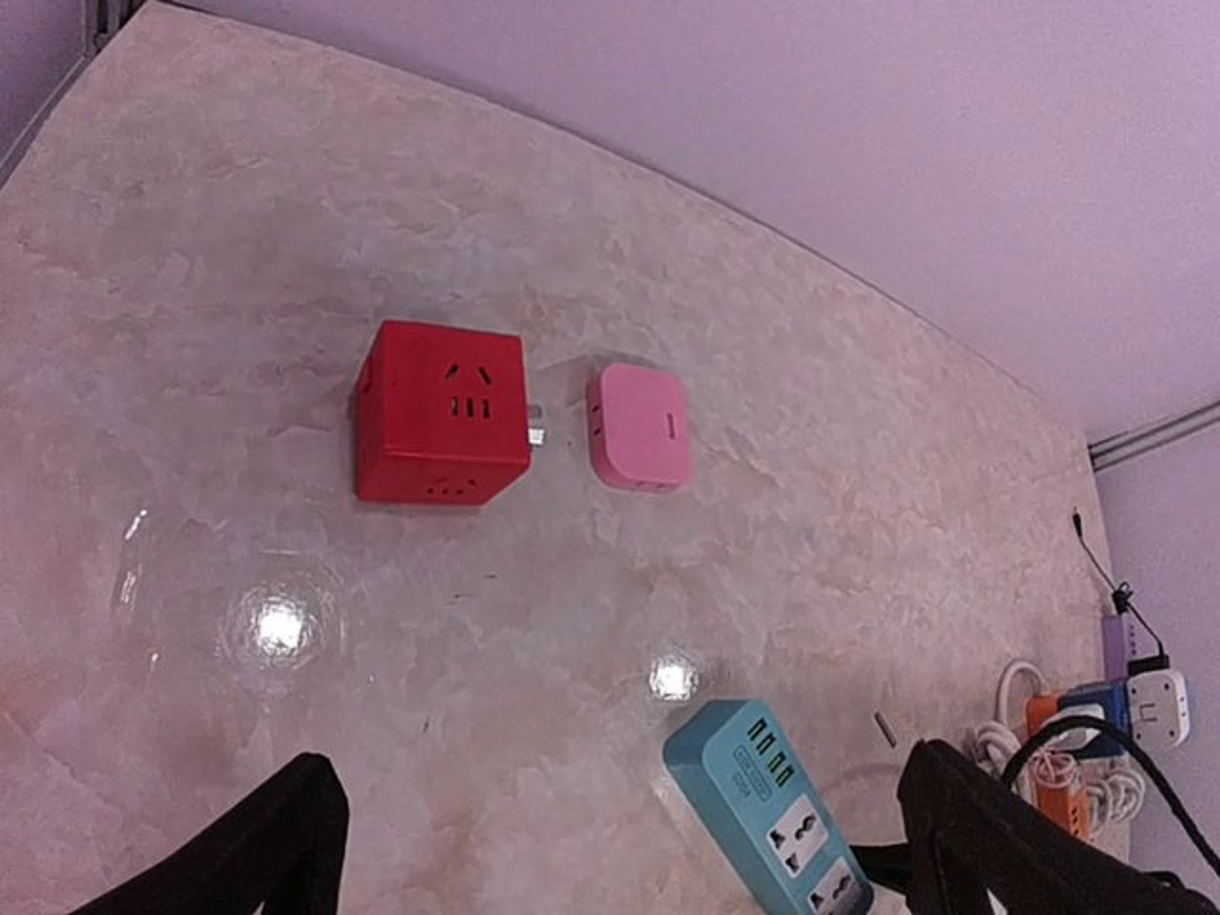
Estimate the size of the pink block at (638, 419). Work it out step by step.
Physical size: about 6.7 cm
Endpoints: (634, 367), (644, 490)
Apparent size = sqrt((644 - 634)^2 + (490 - 367)^2) = 123 px
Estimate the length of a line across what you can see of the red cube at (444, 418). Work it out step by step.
Physical size: about 7.5 cm
Endpoints: (444, 326), (444, 504)
Apparent size = 504 - 326 = 178 px
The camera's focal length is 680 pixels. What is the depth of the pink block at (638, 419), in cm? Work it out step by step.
Depth = focal length * physical size / apparent size = 680 * 6.7 / 123 = 37.0 cm
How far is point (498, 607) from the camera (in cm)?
29.4
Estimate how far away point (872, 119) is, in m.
0.397
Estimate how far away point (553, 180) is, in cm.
40.0
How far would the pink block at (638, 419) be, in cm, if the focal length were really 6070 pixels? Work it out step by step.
Depth = focal length * physical size / apparent size = 6070 * 6.7 / 123 = 330.6 cm
